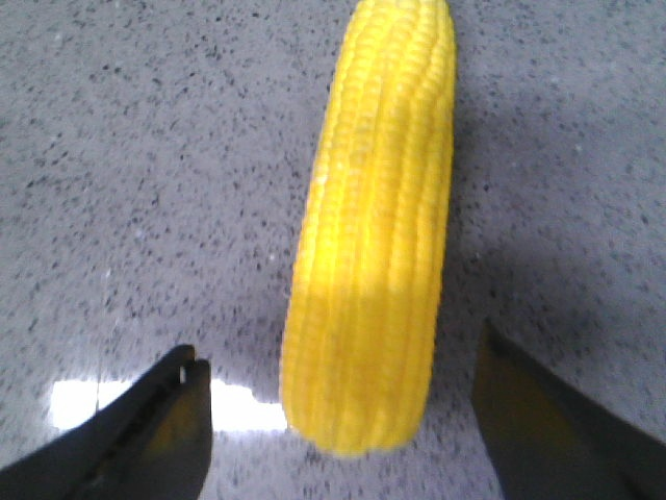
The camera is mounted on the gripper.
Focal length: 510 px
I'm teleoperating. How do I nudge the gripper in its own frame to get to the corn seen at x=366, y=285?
8mm to the right, then 1mm up, then 46mm forward
